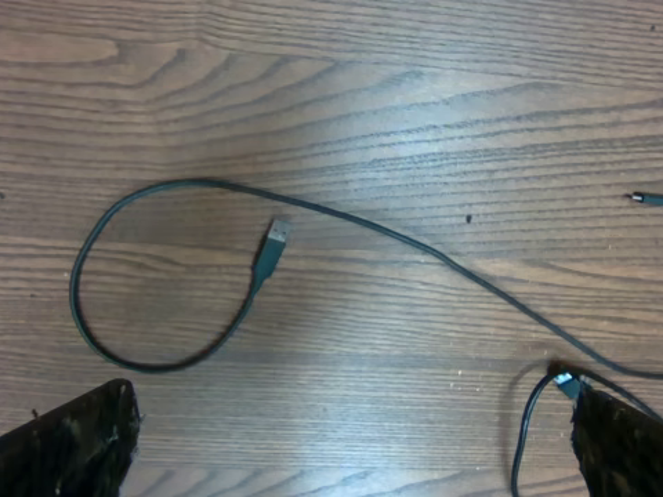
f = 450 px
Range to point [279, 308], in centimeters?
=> Maybe 30.8 centimeters.
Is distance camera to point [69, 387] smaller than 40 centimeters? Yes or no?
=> Yes.
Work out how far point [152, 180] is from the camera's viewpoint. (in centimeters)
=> About 29.2 centimeters from the camera.
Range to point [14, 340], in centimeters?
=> Somewhere near 30.8 centimeters.
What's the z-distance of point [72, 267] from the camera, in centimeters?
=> Approximately 30.0 centimeters.
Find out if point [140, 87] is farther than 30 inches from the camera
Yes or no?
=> No.
